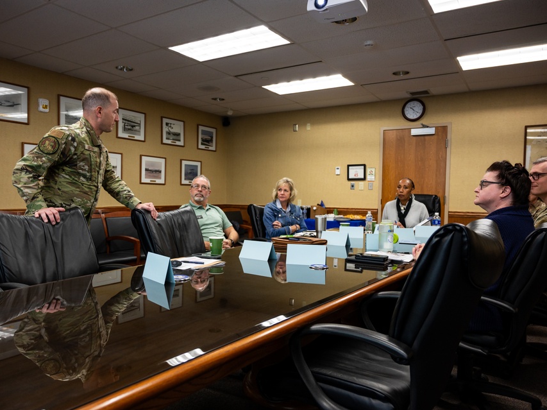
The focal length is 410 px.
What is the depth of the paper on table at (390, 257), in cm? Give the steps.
Edge pixels: (366, 253), (413, 257)
Real size ≈ 26.7 cm
Apparent size = √((413 − 366)² + (257 − 253)²) = 47 px
Depth = focal length × real size ÷ apparent size = 410 × 26.7 ÷ 47 = 232.9 cm
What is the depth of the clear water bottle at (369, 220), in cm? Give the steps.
Edge pixels: (369, 210), (368, 233)
Real size ≈ 21.4 cm
Apparent size = √((369 − 368)² + (233 − 210)²) = 23 px
Depth = focal length × real size ÷ apparent size = 410 × 21.4 ÷ 23 = 381.5 cm
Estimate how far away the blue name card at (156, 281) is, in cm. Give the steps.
Edge pixels: (163, 255), (154, 303)
Real size ≈ 18.9 cm
Apparent size = √((163 − 154)² + (303 − 255)²) = 49 px
Depth = focal length × real size ÷ apparent size = 410 × 18.9 ÷ 49 = 158.1 cm
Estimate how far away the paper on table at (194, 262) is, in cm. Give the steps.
Edge pixels: (171, 261), (224, 262)
Real size ≈ 26.8 cm
Apparent size = √((224 − 171)² + (262 − 261)²) = 53 px
Depth = focal length × real size ÷ apparent size = 410 × 26.8 ÷ 53 = 207.3 cm
